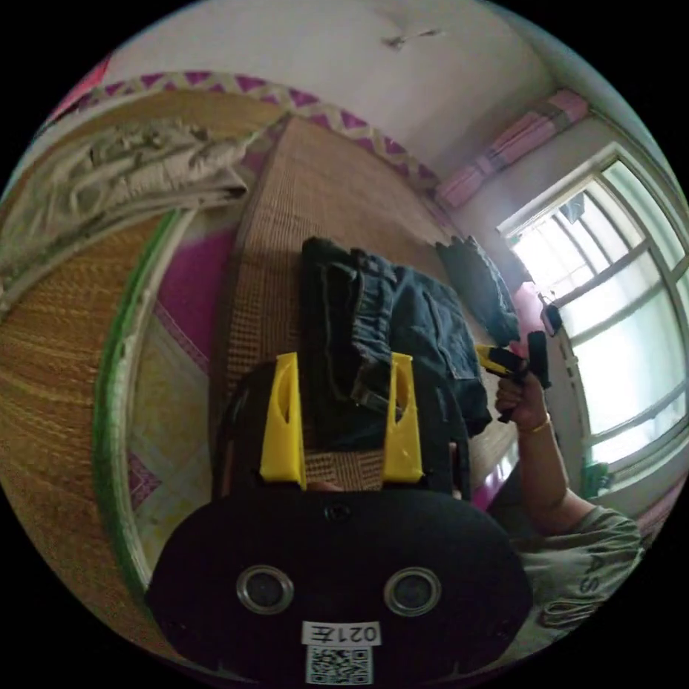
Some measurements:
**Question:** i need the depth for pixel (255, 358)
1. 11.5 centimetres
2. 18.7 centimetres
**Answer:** 2.

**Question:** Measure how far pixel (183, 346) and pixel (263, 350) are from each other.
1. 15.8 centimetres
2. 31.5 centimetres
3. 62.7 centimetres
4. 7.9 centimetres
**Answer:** 4.

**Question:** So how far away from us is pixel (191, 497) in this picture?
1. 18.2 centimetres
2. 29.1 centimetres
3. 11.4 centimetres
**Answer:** 3.

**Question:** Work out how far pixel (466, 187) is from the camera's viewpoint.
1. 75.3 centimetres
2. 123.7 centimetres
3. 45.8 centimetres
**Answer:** 2.

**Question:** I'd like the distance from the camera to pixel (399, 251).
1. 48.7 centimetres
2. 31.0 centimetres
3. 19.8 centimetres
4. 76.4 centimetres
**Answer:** 1.

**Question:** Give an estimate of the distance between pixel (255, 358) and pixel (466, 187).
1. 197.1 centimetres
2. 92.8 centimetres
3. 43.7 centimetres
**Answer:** 1.

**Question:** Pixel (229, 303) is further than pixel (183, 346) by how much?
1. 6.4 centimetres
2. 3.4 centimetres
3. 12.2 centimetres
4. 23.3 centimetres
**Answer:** 2.

